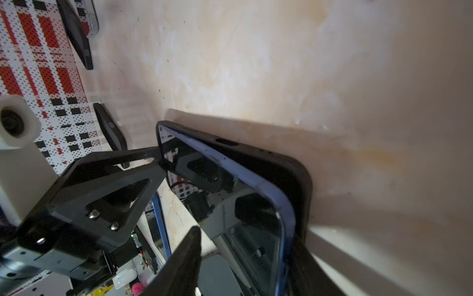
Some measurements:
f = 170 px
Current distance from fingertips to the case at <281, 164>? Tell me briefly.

About 4.9 centimeters from the case at <281, 164>.

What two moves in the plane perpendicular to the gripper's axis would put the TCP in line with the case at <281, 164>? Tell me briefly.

It's 2.1 centimeters right and 4.4 centimeters up.

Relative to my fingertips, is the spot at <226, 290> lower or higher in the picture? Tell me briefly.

The spot at <226, 290> is lower in the picture.

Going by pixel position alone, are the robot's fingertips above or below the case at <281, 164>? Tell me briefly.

In the camera image, the robot's fingertips are below the case at <281, 164>.

